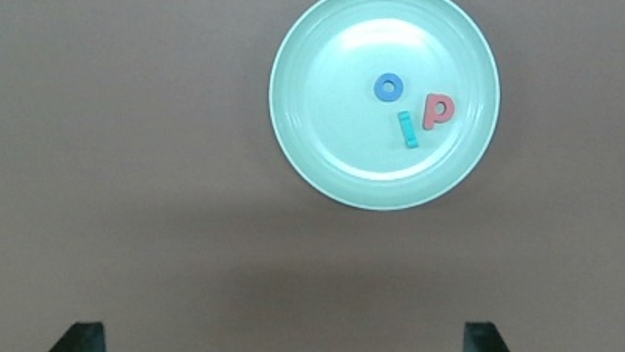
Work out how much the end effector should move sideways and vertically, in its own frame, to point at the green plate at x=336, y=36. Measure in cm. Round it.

In the gripper's frame, pointing the fingers straight at the green plate at x=336, y=36 calls for a shift of 2 centimeters to the right and 9 centimeters up.

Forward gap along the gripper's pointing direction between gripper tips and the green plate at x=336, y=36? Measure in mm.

The axial distance from the jaws to the green plate at x=336, y=36 is 380 millimeters.

